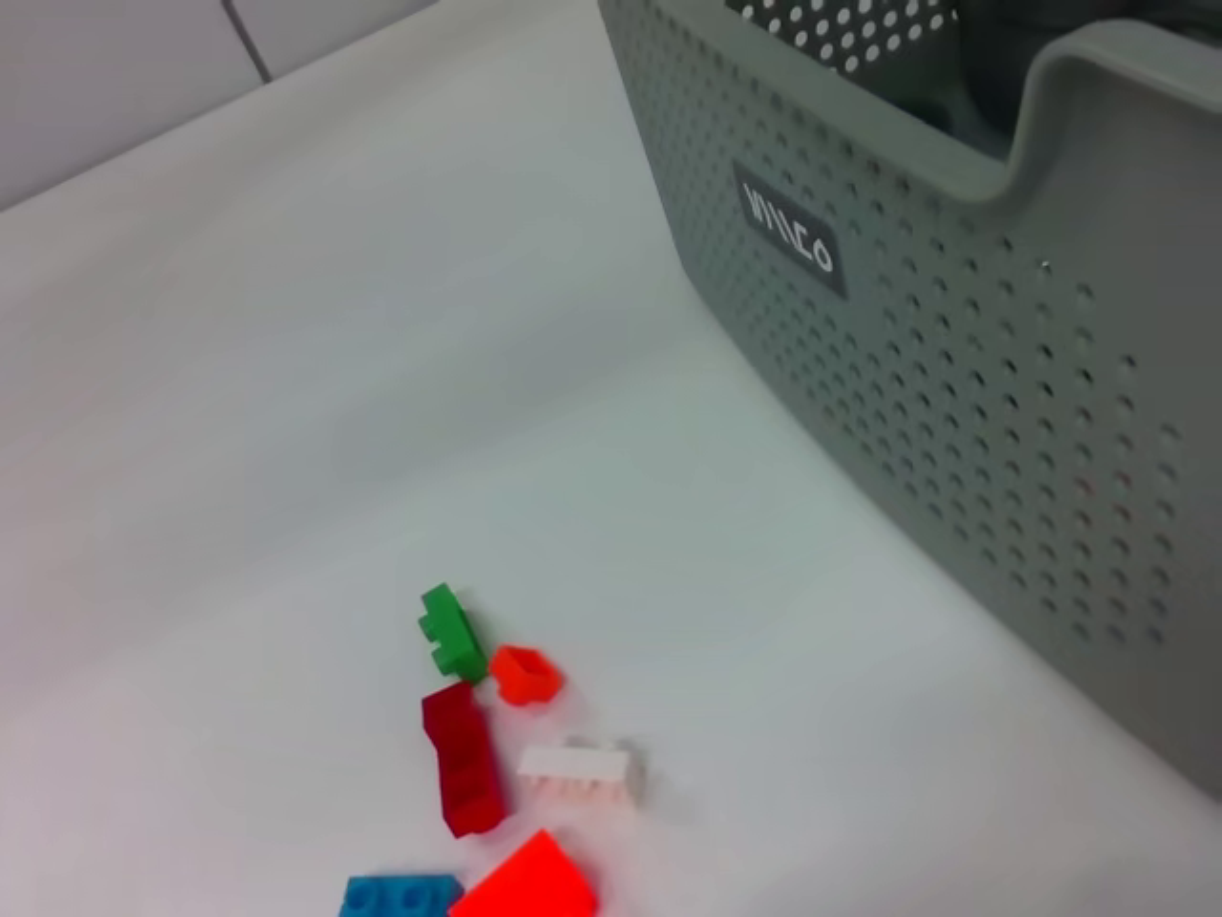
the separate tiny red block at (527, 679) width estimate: 0.020 m.
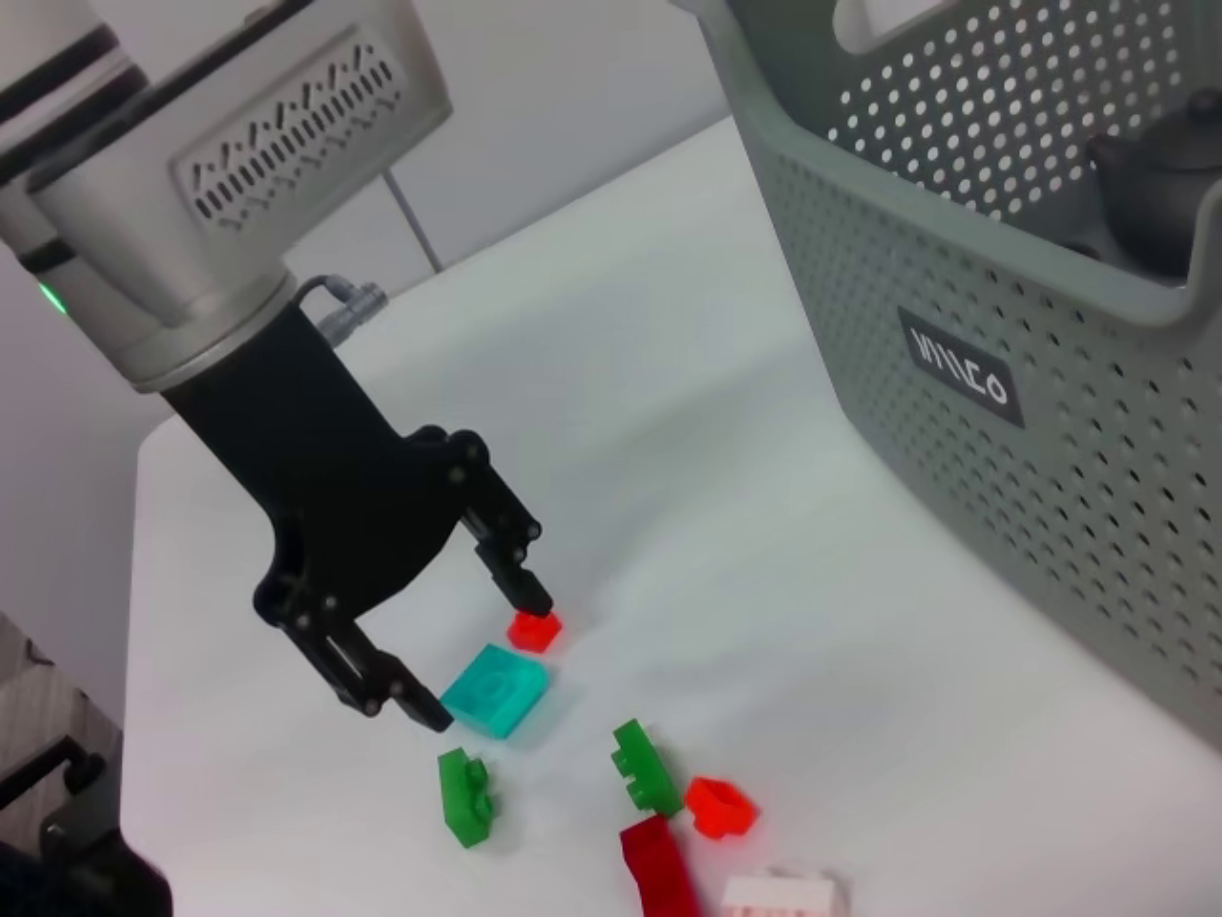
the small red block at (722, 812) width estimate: 0.021 m.
